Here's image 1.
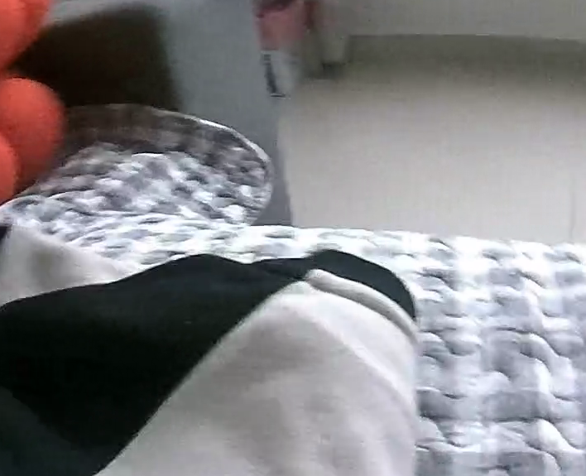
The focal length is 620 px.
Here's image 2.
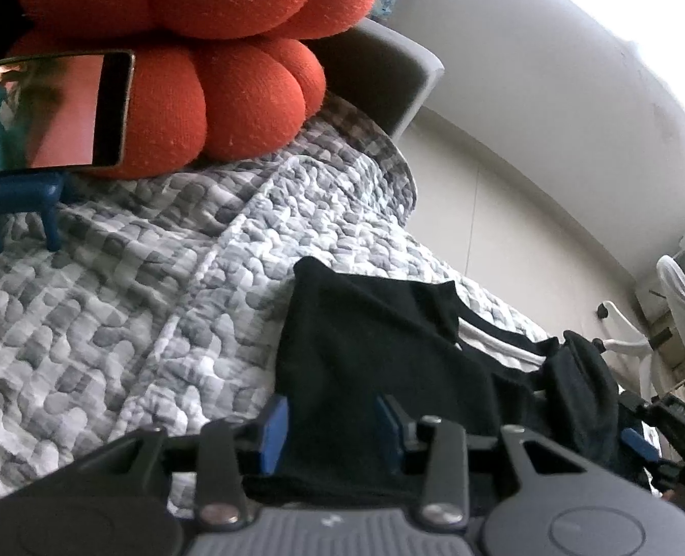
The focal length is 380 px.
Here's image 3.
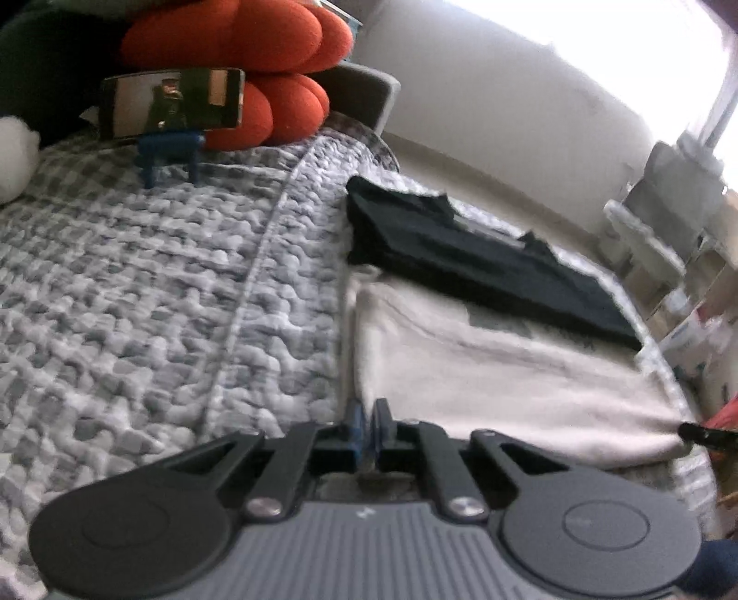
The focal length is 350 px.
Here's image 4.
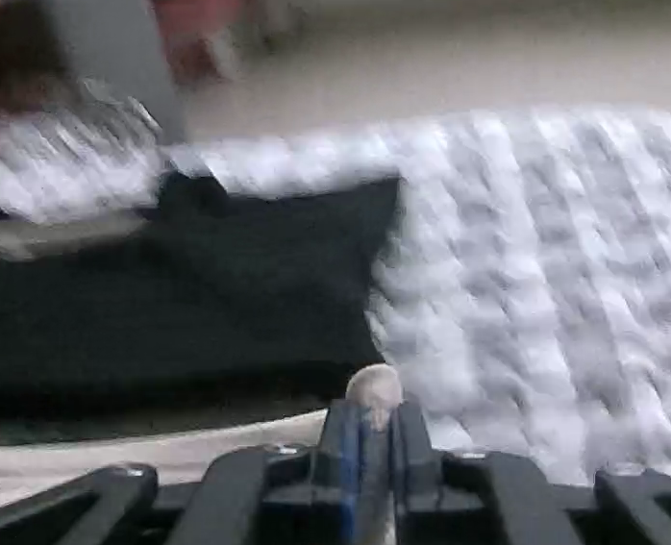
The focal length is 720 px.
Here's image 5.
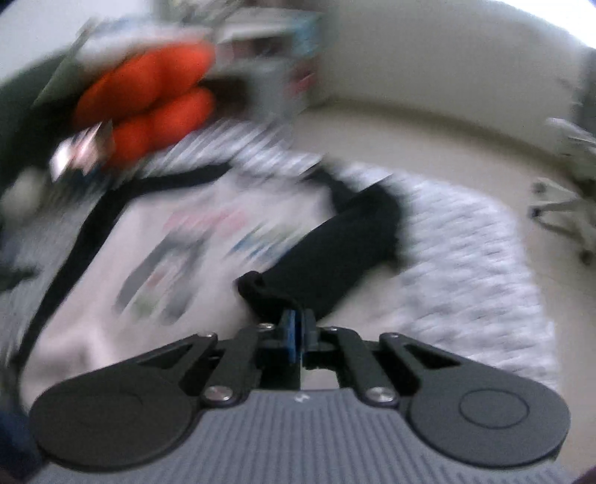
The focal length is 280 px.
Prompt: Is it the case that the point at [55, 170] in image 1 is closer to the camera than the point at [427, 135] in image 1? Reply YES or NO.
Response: YES

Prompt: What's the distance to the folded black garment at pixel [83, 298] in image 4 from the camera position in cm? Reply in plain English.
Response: It's 31.5 cm away.

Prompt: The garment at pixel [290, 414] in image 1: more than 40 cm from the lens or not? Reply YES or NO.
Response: NO

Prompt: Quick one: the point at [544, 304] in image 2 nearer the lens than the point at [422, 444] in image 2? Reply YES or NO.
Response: NO

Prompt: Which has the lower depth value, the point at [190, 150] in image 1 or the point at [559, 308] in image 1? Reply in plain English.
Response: The point at [559, 308] in image 1, it seems.

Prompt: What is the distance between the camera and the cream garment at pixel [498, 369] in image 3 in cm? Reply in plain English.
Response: 22.9 cm or so.

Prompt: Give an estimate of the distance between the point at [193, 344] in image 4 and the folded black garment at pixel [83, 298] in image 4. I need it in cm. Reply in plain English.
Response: About 8.9 cm apart.

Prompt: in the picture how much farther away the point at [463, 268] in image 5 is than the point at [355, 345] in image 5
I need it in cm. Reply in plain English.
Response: The point at [463, 268] in image 5 is 17.2 cm farther back.

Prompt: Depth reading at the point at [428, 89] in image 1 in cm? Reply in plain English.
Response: Roughly 173.9 cm from the viewpoint.

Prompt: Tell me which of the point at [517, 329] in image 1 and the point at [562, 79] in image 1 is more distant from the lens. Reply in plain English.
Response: The point at [562, 79] in image 1 is more distant.

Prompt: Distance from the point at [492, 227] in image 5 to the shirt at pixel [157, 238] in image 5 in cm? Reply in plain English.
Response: About 43.4 cm apart.

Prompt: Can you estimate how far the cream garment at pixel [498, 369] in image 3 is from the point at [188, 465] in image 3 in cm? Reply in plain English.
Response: Roughly 20.9 cm.

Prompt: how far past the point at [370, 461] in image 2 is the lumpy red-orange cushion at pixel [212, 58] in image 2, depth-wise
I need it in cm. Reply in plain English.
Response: The lumpy red-orange cushion at pixel [212, 58] in image 2 is farther by 8.7 cm.

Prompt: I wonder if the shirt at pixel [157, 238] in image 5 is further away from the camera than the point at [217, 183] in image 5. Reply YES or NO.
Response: NO

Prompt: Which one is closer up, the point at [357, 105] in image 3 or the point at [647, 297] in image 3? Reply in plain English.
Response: The point at [357, 105] in image 3 is nearer the lens.

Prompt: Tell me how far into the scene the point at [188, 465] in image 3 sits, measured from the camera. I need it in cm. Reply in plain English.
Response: I'd say 7.2 cm.

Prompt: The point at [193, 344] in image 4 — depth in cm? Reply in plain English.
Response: Approximately 25.6 cm.

